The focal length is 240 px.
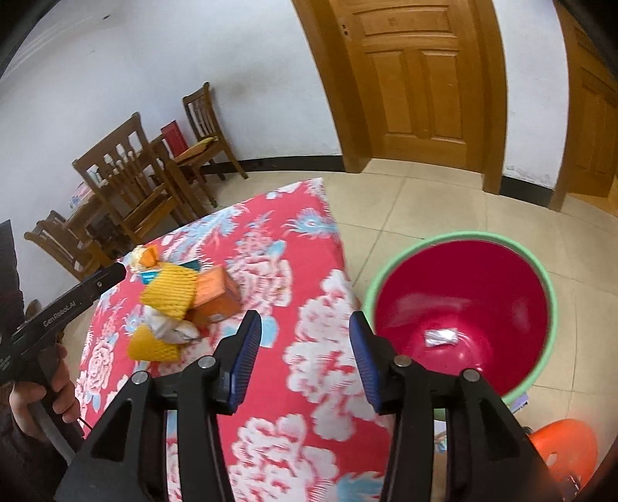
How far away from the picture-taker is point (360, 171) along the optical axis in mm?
1463

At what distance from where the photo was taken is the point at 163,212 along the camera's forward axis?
3.715 ft

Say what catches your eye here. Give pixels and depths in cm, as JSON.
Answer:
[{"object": "orange carton", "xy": [216, 297], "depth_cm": 25.1}, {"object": "red bin", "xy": [464, 305], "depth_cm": 35.8}]

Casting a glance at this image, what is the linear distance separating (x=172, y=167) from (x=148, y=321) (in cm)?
133.2

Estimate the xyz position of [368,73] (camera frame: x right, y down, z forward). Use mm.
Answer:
(363, -1083, 1071)

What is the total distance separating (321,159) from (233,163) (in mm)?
770

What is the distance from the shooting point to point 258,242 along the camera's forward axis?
0.36 meters

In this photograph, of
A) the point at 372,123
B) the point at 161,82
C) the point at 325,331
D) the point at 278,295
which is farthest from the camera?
the point at 161,82

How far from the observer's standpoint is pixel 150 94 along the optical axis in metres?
1.72

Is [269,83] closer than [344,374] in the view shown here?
No

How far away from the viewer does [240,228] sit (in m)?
0.41

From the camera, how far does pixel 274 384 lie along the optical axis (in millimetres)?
206

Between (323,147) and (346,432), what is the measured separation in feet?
5.16

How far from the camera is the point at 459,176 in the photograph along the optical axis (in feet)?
3.82

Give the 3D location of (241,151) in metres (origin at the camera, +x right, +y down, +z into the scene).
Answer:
(-0.561, -0.895, 1.859)

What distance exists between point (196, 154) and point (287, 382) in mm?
1829

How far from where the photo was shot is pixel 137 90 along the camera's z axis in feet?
5.69

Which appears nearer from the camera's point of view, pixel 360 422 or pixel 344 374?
pixel 360 422
